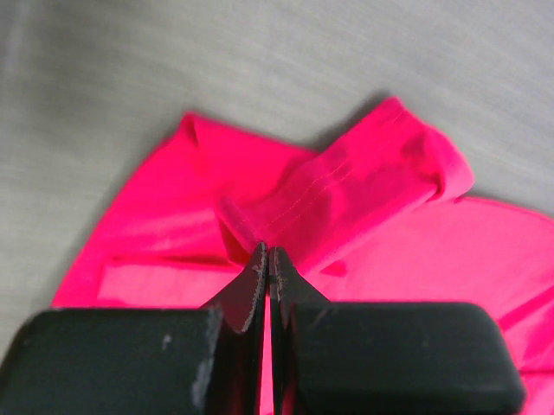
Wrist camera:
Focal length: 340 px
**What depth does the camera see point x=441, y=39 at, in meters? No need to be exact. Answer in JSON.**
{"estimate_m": 0.23}

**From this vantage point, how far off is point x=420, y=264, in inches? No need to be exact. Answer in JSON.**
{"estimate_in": 11}

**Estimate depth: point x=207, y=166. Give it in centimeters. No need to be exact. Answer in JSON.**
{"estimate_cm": 20}

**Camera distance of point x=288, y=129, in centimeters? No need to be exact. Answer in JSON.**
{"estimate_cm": 21}

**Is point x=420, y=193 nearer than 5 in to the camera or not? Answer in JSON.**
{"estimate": false}

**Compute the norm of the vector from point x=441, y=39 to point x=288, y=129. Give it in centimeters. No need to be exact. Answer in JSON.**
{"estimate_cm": 12}

